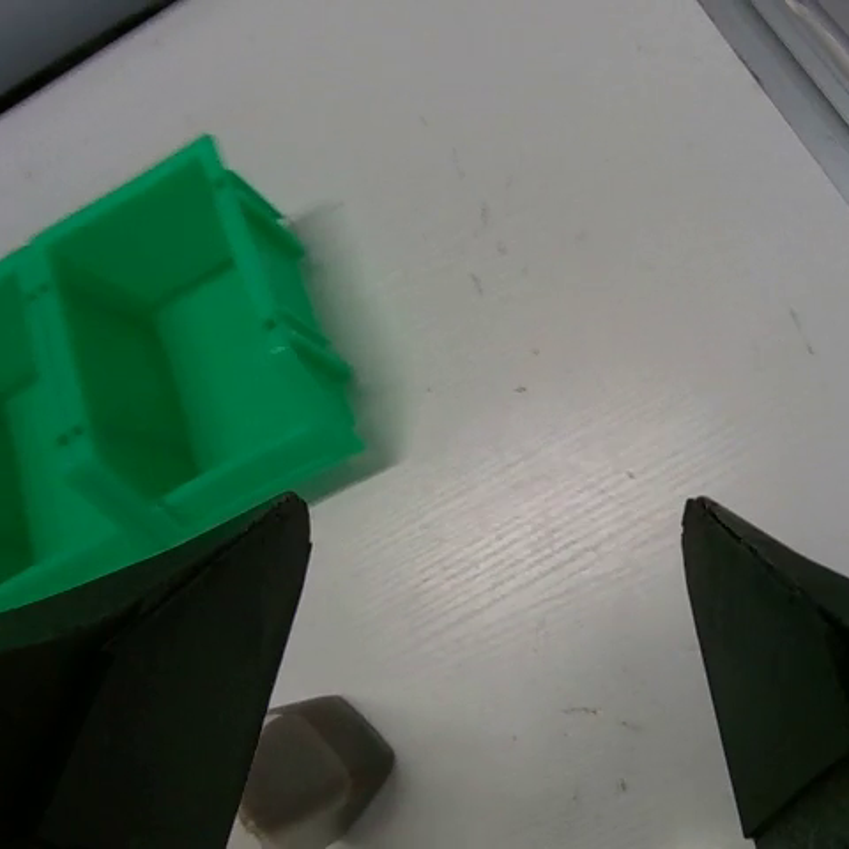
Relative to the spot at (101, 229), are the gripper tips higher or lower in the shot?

lower

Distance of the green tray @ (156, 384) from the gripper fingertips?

33.5 cm

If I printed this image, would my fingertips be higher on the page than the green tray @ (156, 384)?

no

